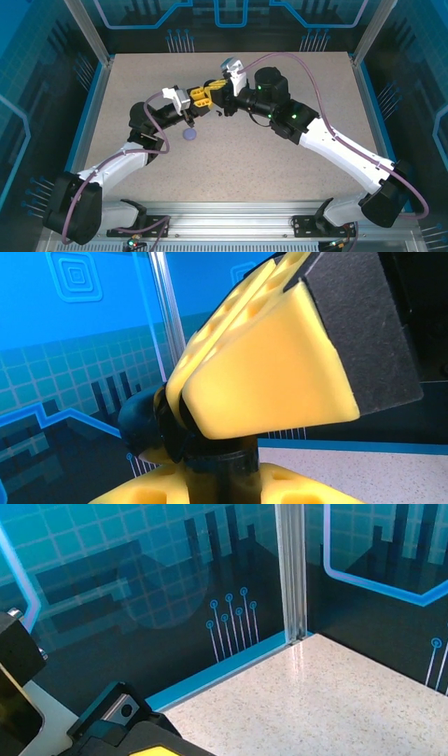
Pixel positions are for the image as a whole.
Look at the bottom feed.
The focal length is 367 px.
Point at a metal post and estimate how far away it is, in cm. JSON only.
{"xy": [288, 538], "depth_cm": 74.1}
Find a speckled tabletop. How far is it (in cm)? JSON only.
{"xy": [397, 724], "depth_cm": 57.5}
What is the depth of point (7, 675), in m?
0.103
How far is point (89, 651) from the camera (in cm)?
65.6
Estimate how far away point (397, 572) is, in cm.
59.3
